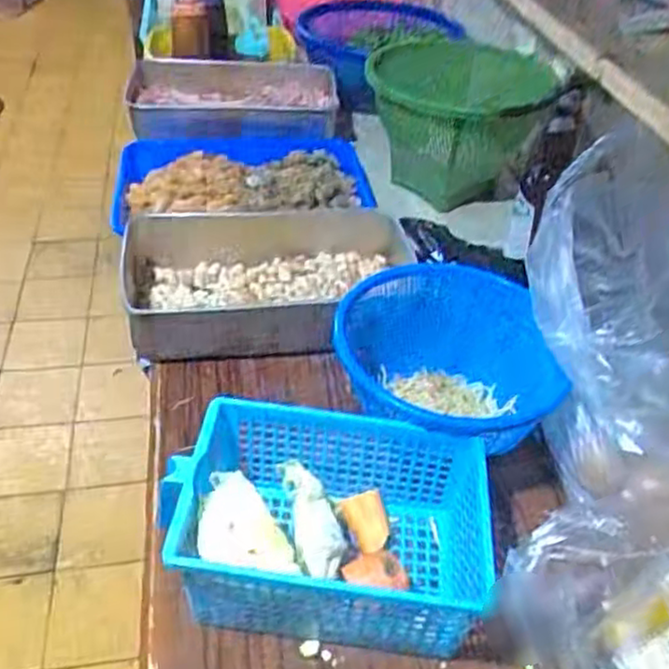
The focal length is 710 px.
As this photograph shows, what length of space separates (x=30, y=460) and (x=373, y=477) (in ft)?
4.360

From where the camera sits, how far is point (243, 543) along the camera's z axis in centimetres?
55.6

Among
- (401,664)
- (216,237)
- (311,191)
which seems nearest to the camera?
(401,664)

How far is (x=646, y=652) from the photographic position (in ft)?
1.863

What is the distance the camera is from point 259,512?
563 mm

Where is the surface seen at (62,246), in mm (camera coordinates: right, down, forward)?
(-888, -288, 2328)

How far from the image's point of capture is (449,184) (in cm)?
109.0

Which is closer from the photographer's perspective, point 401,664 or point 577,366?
point 401,664

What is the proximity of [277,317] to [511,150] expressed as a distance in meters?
0.511

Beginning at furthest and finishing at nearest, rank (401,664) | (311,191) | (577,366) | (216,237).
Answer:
(311,191)
(216,237)
(577,366)
(401,664)

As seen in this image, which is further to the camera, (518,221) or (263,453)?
(518,221)

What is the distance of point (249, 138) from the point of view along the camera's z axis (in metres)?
1.126

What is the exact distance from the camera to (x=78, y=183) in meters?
2.467

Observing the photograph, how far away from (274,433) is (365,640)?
0.192 m

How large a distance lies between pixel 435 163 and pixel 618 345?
54.3cm

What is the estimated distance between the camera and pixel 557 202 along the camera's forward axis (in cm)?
75.2

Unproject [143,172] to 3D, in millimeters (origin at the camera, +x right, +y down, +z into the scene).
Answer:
(-294, -250, 1099)

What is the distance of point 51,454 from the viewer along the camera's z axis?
68.74 inches

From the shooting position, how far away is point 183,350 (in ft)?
2.633

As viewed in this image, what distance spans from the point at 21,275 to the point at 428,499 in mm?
2004

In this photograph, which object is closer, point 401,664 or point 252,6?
point 401,664

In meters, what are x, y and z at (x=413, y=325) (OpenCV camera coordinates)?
(0.090, -0.010, 0.814)

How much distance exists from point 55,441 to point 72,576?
409 millimetres
